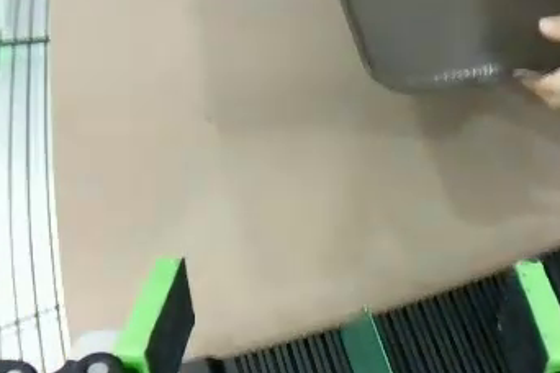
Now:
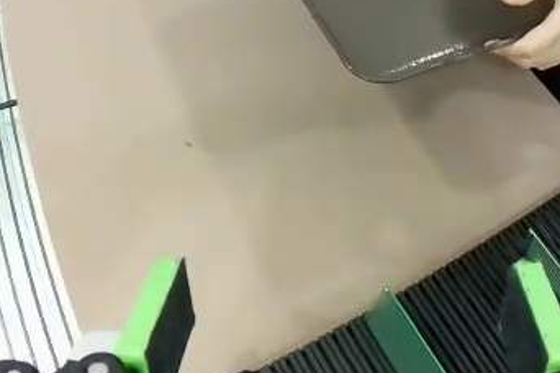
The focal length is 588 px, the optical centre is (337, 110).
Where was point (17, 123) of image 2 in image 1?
[47, 61]
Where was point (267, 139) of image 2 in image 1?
[285, 129]
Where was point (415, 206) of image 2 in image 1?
[417, 227]
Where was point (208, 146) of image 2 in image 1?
[226, 124]
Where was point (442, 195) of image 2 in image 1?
[448, 222]
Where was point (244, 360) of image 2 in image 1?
[216, 346]
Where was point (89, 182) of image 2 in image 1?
[101, 135]
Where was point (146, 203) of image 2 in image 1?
[152, 168]
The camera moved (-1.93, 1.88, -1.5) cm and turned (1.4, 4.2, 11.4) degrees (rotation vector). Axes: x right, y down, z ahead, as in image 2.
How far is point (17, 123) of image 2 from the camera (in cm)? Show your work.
Match in image 1: (47, 61)
Lens distortion: too large to triangulate
Estimated depth ≈ 82.8 cm
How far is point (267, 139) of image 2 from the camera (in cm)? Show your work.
Match in image 1: (285, 129)
Lens distortion: small
Without the rotation = (285, 129) rotated by (-1.4, -4.2, -11.4) degrees = (248, 158)
Disparity in x = 248 - 267 = -19 px
Pixels from centre = 248 - 337 = -89 px
Depth = (focal length · move right - pixels from centre · move ahead) / disparity = (588 · (-1.93) - (-89) · (-1.5)) / (-19) = (-1134.84 - 133.5) / (-19) = -1268.34 / (-19) = 66.8 cm
